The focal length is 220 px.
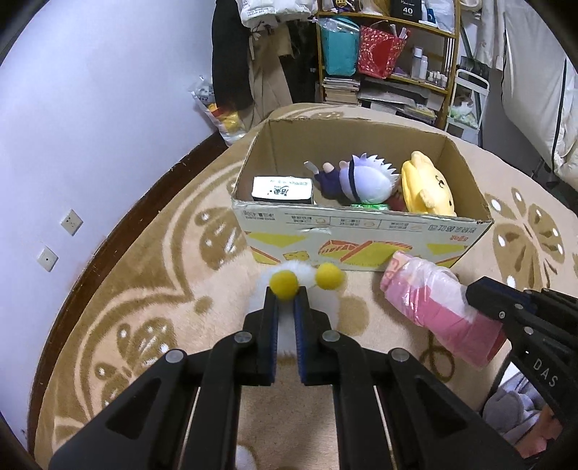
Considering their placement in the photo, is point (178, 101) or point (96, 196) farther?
point (178, 101)

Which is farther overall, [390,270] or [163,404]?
[390,270]

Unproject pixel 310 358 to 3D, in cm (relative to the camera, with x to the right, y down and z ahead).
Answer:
(0.9, 4.5, 7.2)

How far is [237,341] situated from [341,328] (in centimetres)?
16.1

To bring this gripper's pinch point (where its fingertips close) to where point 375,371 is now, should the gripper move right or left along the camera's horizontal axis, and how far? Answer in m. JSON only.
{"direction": "right", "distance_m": 0.032}

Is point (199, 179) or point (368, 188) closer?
point (368, 188)

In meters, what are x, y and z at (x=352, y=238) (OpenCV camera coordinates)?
(0.058, 0.002, 0.190)

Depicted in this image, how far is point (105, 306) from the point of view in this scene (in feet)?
0.793

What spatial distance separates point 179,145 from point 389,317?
1225 millimetres

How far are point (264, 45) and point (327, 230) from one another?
108.3 centimetres

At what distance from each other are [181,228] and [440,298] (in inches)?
13.37

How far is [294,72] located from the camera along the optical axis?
96.0cm

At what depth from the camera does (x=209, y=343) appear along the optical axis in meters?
0.204

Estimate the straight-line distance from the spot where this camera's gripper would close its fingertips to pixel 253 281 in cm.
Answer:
12.4

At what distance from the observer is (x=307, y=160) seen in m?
0.295

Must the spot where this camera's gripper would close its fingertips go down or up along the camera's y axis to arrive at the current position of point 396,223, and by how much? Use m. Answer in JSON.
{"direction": "up", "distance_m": 0.044}

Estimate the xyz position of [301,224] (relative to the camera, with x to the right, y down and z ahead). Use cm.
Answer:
(1.3, -1.0, 18.1)

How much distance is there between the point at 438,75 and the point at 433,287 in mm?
1233

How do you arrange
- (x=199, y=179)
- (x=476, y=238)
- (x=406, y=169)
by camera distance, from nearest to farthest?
(x=476, y=238), (x=406, y=169), (x=199, y=179)

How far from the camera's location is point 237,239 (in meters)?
0.296

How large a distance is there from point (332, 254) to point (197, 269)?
176mm

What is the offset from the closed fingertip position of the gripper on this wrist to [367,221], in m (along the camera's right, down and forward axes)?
(0.064, -0.046, 0.036)

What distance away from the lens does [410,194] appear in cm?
19.3

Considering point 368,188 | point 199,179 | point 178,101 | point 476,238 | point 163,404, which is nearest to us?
point 163,404

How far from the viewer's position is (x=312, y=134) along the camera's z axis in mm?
258

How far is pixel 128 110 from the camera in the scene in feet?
2.237

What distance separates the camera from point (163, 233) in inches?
12.50
